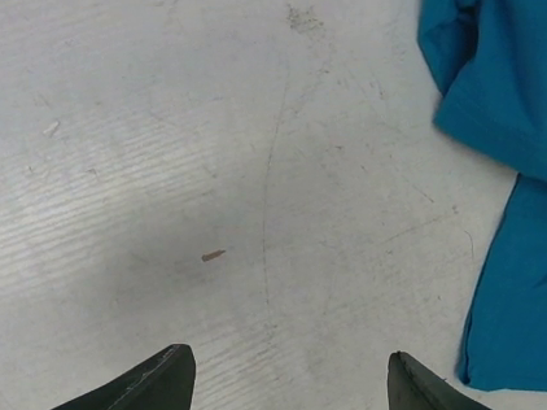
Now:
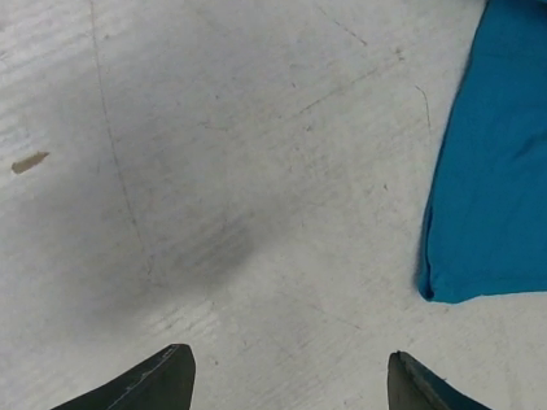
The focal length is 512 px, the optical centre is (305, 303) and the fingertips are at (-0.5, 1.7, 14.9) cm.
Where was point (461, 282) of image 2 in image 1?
[492, 375]
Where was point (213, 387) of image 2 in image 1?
out of view
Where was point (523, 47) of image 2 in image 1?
[541, 211]
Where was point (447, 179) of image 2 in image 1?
[484, 297]
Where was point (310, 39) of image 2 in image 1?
[396, 196]
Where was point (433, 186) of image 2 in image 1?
[473, 300]
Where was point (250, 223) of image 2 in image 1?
[343, 312]
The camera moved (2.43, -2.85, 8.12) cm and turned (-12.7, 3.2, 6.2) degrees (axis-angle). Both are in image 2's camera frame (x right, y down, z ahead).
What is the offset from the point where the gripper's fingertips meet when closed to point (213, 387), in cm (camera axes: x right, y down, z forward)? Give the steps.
In image 1: out of view, so can't triangulate
Depth ~ 22.2 cm
Right of the camera = (x - centre x) * depth / focal length = (213 - 305) * 22.2 / 512 = -4.0 cm
Down from the camera = (y - centre y) * depth / focal length = (387 - 303) * 22.2 / 512 = 3.6 cm
Offset = (right, down, depth) - fingertips = (-4.0, 3.6, 22.2) - (-0.5, 1.7, 14.9) = (-3.5, 1.9, 7.3) cm
Between the fingers? no
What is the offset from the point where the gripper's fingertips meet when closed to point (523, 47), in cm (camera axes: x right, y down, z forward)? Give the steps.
In image 1: (541, 211)
Lens distortion: small, but there's too little parallax to triangulate reliably
Depth ~ 22.3 cm
Right of the camera ~ 9.6 cm
Down from the camera ~ -11.3 cm
Offset = (right, down, depth) - fingertips = (9.6, -11.3, 22.3) - (-0.5, 1.7, 14.9) = (10.1, -13.0, 7.4) cm
Between the fingers? no
